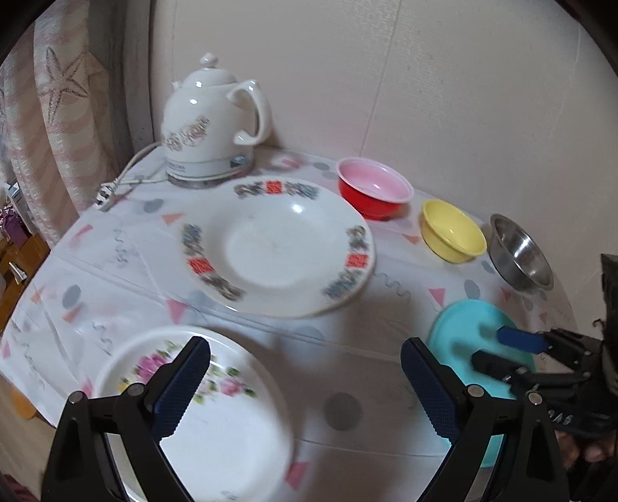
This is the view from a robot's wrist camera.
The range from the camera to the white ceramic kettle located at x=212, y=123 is 28.8 centimeters.
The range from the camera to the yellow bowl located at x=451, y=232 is 38.6 centimeters.
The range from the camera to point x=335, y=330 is 24.3 centimeters.
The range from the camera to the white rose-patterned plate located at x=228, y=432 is 14.5 centimeters.
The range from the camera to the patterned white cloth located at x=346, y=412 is 18.6 centimeters.
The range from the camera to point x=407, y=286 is 30.3 centimeters.
